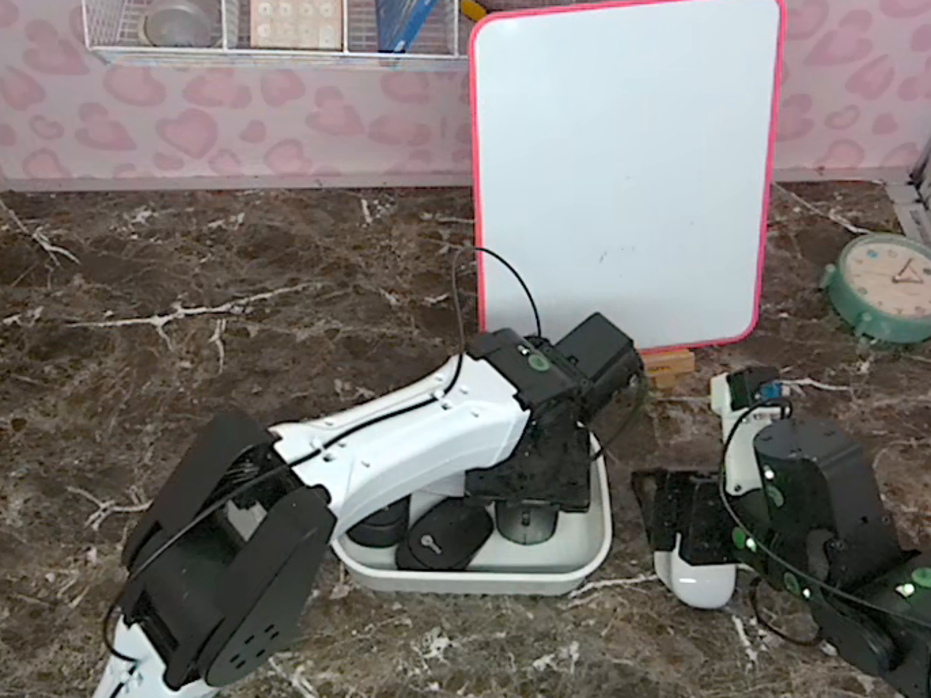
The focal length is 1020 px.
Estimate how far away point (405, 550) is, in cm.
90.8
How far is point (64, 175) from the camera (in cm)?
127.0
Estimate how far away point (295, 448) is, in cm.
56.6
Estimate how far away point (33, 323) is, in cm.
110.9
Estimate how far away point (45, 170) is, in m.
1.26
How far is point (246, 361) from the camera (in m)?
1.07
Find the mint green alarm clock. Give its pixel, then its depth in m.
(886, 289), 1.090 m
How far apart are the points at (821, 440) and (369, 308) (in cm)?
55.8
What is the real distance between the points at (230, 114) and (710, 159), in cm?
56.3
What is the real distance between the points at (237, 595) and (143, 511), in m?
0.46
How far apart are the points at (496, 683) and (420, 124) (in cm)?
63.6
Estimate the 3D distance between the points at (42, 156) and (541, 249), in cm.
65.2
